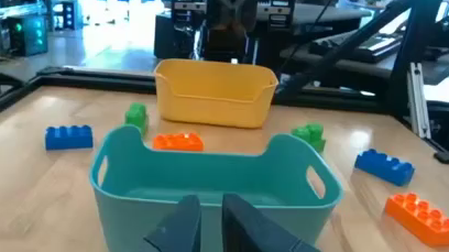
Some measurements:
**Question:** which way does the blue block at column 390, row 168 move in the image to get to the orange block at column 434, row 228, up or down? Format: JSON
**Answer:** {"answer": "down"}

**Question:** What's the horizontal direction, as seen in this image, that the orange block at column 434, row 228 should be moved to line up with the gripper? Format: JSON
**Answer:** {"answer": "left"}

**Question:** From the camera's view, is the blue block at column 390, row 168 positioned to the right of the gripper? Format: JSON
**Answer:** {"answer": true}

